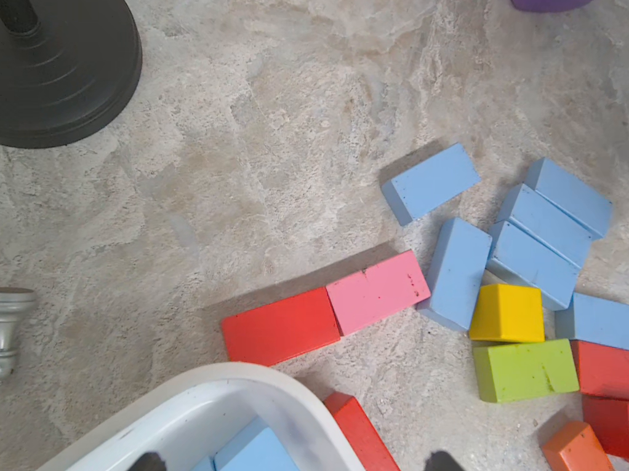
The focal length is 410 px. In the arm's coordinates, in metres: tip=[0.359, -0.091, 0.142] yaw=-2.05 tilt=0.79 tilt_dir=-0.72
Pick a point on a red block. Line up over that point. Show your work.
Red block: pixel (275, 332)
Going straight down, the gripper lands at: (246, 416)
Gap right in the picture ≈ 0.015 m
Gap up in the picture ≈ 0.036 m
Picture right, in the arm's axes = (cos(yaw), sin(yaw)) = (cos(-2.05), sin(-2.05)) = (-0.461, -0.887)
Picture up, in the arm's axes = (-sin(yaw), cos(yaw)) = (0.887, -0.461)
Move = gap right × picture right + gap up × picture up = 0.015 × (-0.461, -0.887) + 0.036 × (0.887, -0.461) = (0.025, -0.030) m
New position = tip + move = (0.359, -0.091) + (0.025, -0.030) = (0.384, -0.121) m
Length of the move = √(0.025² + (-0.030)²) = 0.039 m
Already lined up (within 0.02 m)? 0.039 ≥ 0.02, so no
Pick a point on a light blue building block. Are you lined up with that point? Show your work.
Light blue building block: pixel (595, 320)
Going straight down, the gripper lands at: (246, 416)
Gap right in the picture ≈ 0.223 m
Gap up in the picture ≈ 0.046 m
Picture right, in the arm's axes = (cos(yaw), sin(yaw)) = (cos(-2.05), sin(-2.05)) = (-0.461, -0.887)
Picture up, in the arm's axes = (-sin(yaw), cos(yaw)) = (0.887, -0.461)
Move = gap right × picture right + gap up × picture up = 0.223 × (-0.461, -0.887) + 0.046 × (0.887, -0.461) = (-0.062, -0.219) m
New position = tip + move = (0.359, -0.091) + (-0.062, -0.219) = (0.297, -0.310) m
Length of the move = √((-0.062)² + (-0.219)²) = 0.228 m
Lined up (within 0.02 m)? 0.228 ≥ 0.02, so no
